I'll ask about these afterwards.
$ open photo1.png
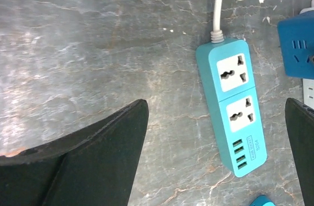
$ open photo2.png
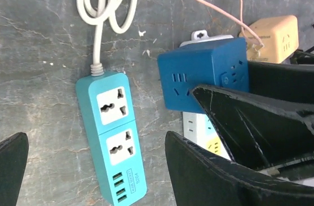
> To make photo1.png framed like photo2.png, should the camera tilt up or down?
Up.
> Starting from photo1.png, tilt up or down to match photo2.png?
Up.
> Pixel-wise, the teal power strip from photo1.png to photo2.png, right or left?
Left.
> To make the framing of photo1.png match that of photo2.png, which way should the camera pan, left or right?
Right.
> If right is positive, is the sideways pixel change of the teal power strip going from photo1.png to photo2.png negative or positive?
Negative.
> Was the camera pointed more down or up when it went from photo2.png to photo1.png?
Down.
